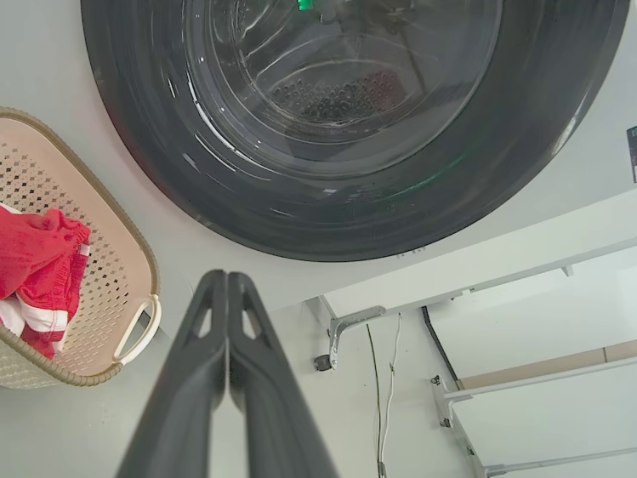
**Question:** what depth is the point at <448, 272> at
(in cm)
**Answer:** 121.6 cm

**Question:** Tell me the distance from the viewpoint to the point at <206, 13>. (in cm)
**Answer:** 40.1 cm

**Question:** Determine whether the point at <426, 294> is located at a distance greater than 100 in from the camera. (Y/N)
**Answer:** N

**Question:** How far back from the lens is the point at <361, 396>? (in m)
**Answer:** 1.546 m

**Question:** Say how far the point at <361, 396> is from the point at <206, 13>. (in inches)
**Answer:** 55.4 in

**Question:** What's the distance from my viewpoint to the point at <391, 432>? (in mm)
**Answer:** 1697 mm

